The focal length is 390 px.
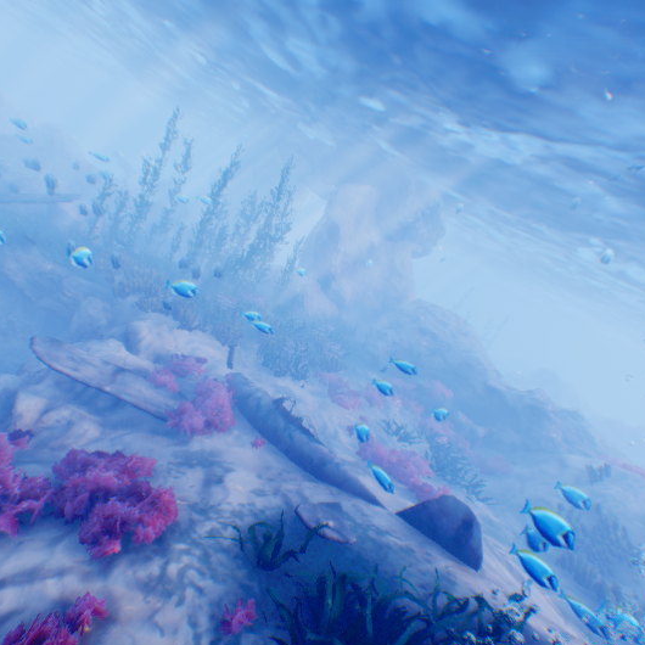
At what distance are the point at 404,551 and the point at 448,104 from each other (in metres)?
15.8

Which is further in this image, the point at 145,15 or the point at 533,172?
the point at 145,15

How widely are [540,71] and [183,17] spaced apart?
18.0 meters

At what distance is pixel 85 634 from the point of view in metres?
3.84

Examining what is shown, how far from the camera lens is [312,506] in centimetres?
692

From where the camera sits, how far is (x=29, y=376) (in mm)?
10877

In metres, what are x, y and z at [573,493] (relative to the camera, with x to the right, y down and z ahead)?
(5.55, 3.82, 8.66)

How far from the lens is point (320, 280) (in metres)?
26.8

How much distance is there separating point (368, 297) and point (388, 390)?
65.9 ft

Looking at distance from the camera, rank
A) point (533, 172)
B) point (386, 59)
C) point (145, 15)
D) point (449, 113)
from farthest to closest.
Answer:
1. point (145, 15)
2. point (533, 172)
3. point (449, 113)
4. point (386, 59)

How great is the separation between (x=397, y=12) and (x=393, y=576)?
46.7ft

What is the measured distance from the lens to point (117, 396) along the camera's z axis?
923 cm

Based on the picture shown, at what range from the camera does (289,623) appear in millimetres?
4237

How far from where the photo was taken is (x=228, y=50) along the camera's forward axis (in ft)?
71.3

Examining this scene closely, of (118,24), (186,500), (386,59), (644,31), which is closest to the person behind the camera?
(186,500)

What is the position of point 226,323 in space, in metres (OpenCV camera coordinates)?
(-4.35, 0.08, 17.50)

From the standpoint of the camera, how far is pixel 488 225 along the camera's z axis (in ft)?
104

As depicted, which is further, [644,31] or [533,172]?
[533,172]

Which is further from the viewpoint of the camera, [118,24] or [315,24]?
[118,24]

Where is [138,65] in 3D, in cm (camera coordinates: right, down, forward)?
(-1735, -2398, 3711)

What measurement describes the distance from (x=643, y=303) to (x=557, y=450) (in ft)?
67.7

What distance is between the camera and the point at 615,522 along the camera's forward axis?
43.2ft

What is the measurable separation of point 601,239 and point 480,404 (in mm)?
11363
